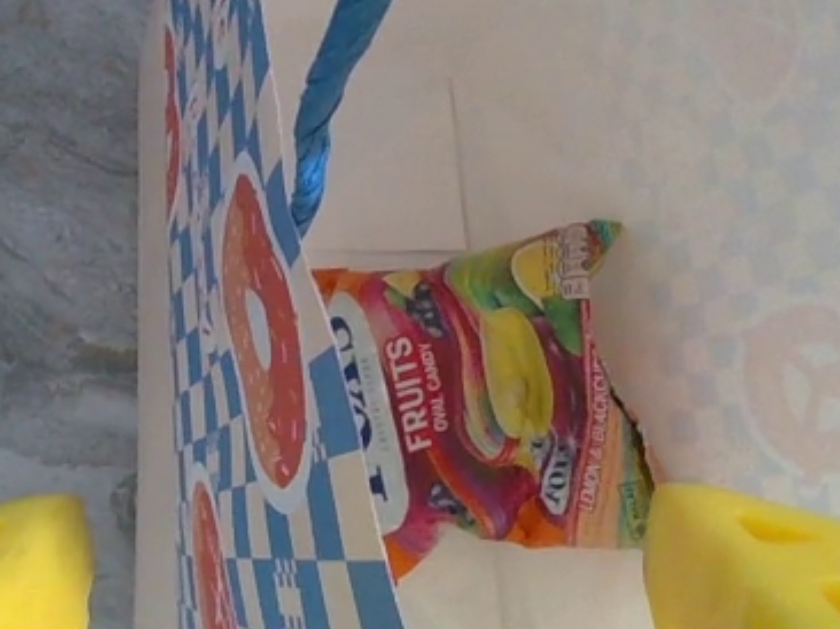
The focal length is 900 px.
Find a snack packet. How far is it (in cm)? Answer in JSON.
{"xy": [501, 437], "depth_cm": 33.3}
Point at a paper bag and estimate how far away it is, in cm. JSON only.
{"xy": [735, 1], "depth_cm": 28.3}
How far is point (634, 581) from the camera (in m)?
0.40
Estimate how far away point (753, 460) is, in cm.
29.3
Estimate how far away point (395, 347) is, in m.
0.36
